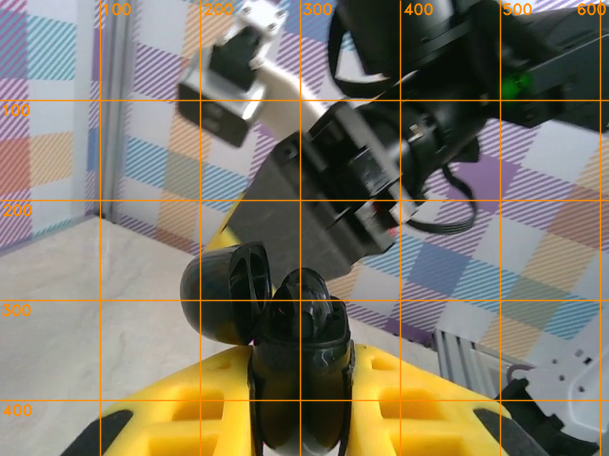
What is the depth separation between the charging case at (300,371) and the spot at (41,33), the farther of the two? roughly 488 mm
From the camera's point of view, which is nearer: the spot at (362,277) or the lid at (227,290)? the lid at (227,290)
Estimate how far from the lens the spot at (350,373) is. roughly 73 mm
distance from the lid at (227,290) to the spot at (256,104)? roughly 136 mm
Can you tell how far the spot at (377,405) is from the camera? roughly 62 mm
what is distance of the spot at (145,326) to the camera roughly 525 mm
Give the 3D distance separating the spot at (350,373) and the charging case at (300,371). roughly 11 mm
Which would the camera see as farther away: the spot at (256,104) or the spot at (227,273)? the spot at (256,104)
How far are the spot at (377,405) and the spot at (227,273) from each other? roughly 35 mm
